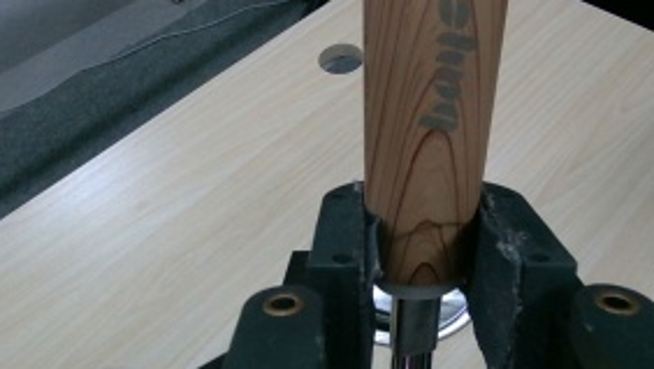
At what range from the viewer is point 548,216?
0.41m

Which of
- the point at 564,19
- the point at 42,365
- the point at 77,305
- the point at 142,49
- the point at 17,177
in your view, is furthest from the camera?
the point at 142,49

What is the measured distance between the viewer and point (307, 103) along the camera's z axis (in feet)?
1.69

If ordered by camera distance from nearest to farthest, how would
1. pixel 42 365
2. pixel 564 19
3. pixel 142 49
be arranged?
pixel 42 365 < pixel 564 19 < pixel 142 49

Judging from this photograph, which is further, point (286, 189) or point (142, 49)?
point (142, 49)

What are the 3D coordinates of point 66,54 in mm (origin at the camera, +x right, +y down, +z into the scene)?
(-818, -410, 1675)

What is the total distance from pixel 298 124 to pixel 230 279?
6.63 inches

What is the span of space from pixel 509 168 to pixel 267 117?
238 millimetres

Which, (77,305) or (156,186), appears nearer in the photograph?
(77,305)

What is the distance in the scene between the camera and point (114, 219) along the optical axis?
0.46 metres

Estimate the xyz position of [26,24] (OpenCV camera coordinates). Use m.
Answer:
(-1.000, -0.536, 1.790)

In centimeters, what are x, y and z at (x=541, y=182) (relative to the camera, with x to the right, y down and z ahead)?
(18.9, -0.2, 42.6)

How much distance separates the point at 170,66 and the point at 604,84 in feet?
4.49

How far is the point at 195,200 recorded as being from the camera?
18.12 inches

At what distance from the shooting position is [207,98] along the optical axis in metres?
0.53

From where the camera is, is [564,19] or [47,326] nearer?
[47,326]

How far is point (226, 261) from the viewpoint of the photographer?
420mm

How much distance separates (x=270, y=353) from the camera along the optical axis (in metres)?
0.06

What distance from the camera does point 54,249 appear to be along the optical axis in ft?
1.47

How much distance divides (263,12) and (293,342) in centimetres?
174.7

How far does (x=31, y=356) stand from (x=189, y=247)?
0.13 metres

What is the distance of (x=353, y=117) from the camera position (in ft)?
1.63

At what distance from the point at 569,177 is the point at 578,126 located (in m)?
0.06
